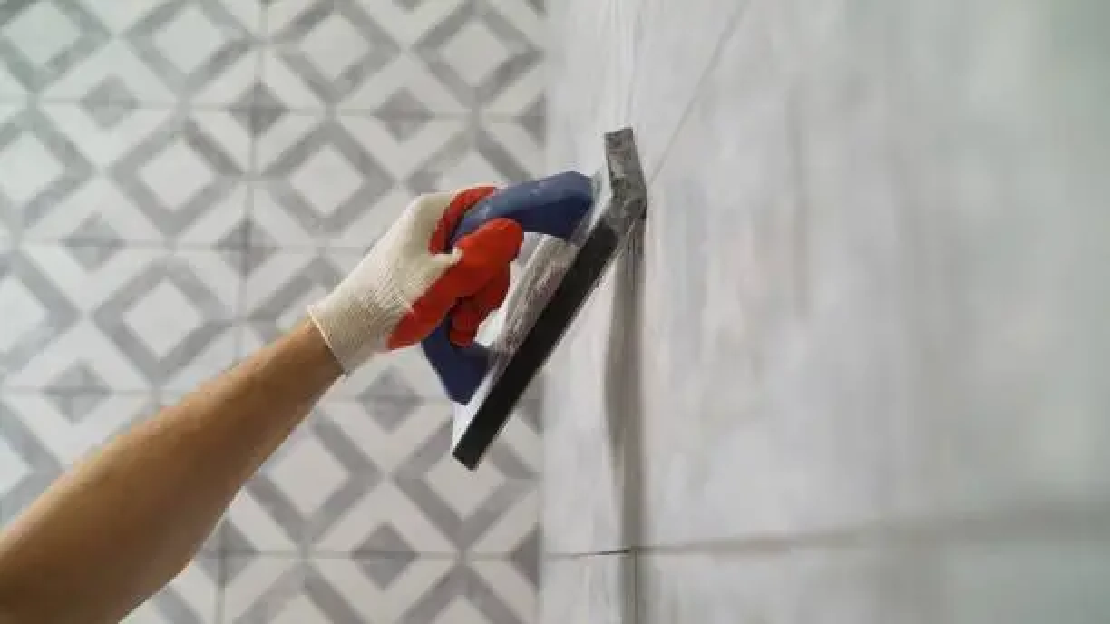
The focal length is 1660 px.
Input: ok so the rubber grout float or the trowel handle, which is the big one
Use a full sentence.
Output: Between the rubber grout float and the trowel handle, the physically larger object is the rubber grout float.
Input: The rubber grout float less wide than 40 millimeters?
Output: No
